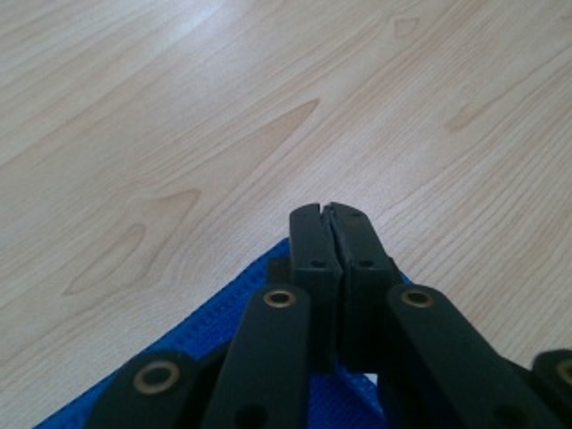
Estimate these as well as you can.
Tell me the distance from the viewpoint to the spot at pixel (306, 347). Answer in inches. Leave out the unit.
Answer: 2.4
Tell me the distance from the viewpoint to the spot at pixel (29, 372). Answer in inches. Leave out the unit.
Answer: 5.0
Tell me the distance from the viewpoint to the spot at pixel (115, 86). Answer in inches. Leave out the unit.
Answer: 7.1
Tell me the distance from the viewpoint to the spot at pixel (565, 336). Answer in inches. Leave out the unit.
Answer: 5.7
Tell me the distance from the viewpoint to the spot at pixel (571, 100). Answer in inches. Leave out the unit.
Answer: 7.7
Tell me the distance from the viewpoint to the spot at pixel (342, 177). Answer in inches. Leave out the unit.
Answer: 6.6
